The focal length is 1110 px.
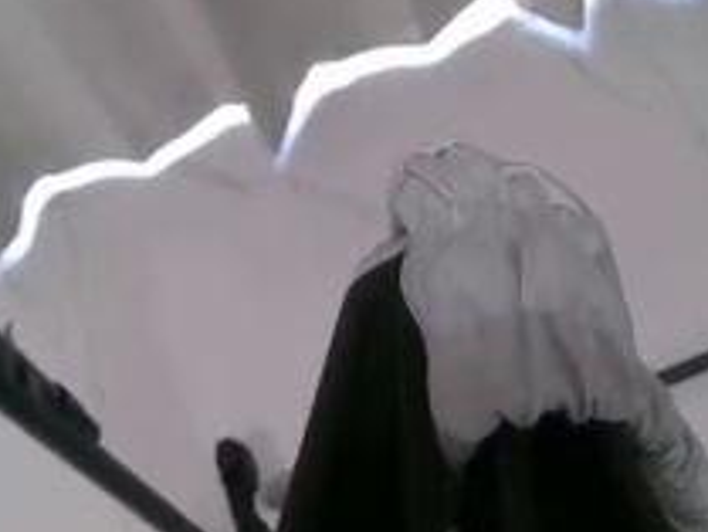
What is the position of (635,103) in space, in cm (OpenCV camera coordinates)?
(35.5, -20.4, 139.7)

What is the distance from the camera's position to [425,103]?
58.04 inches

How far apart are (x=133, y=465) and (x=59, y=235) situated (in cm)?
37.7

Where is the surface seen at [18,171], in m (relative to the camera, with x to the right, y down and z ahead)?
(-0.455, -0.129, 1.500)

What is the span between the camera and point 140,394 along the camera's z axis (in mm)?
1350

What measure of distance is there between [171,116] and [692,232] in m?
0.691

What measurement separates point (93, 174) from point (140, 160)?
0.241 feet

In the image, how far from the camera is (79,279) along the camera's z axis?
4.793 feet

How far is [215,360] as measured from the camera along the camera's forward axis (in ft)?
4.432

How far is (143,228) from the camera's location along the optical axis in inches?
58.23

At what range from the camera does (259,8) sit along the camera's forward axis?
54.14 inches

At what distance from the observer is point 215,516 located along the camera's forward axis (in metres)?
1.245

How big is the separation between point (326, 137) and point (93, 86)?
1.021 feet

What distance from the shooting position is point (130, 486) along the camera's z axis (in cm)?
83.6

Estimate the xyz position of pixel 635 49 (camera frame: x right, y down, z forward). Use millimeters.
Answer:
(365, -280, 1438)

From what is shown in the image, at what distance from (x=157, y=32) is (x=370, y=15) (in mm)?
280

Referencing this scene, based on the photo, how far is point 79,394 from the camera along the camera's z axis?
1.371 meters

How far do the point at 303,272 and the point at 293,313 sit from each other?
0.188 ft
